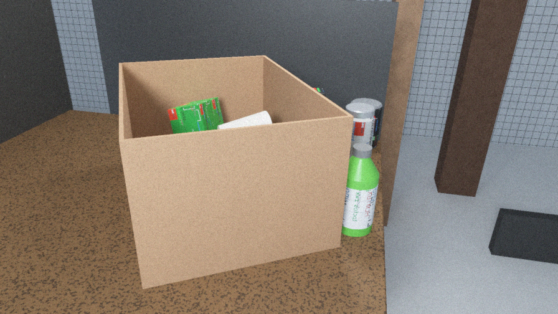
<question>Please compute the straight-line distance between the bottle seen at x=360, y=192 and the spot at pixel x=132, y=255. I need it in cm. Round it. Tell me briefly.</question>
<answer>Somewhere around 36 cm.</answer>
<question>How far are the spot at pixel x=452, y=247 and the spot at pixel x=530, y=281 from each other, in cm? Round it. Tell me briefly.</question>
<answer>Best guess: 35 cm.</answer>
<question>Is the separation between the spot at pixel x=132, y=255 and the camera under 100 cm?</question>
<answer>yes</answer>
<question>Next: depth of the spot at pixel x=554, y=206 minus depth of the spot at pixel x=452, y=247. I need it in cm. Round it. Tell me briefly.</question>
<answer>Around 37 cm, I think.</answer>
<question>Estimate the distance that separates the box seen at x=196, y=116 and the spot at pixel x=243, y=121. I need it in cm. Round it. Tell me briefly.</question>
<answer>Around 10 cm.</answer>
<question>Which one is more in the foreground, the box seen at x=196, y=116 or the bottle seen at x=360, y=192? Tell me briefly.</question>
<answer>The bottle is the nearer one.</answer>
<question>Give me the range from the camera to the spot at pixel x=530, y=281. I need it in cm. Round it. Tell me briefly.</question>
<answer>Its depth is about 185 cm.</answer>
